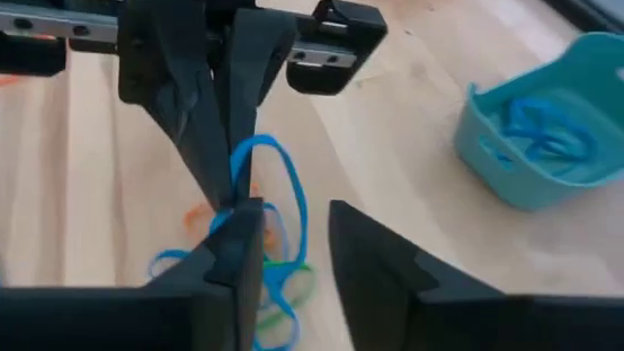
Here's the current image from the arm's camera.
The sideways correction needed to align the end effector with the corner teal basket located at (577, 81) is 10.5 in to the right.
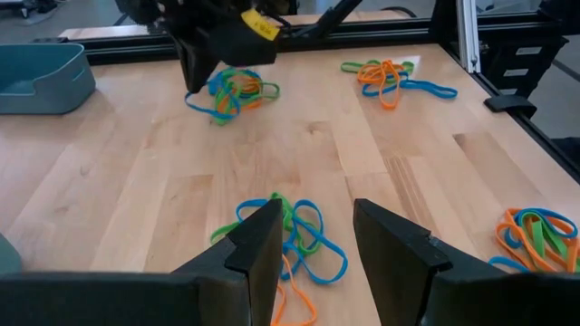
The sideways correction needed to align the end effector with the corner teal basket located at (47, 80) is 12.6 in to the left.
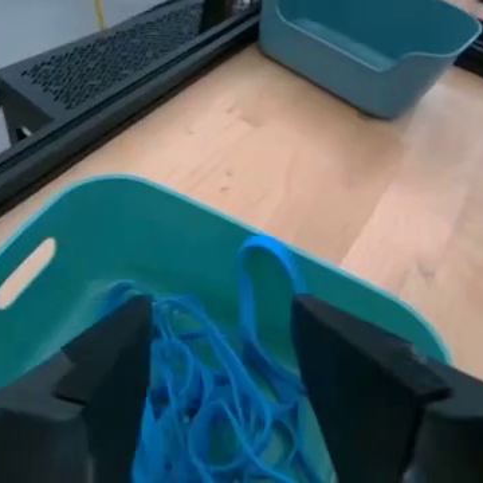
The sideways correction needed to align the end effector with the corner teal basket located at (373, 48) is 6.2 in to the right.
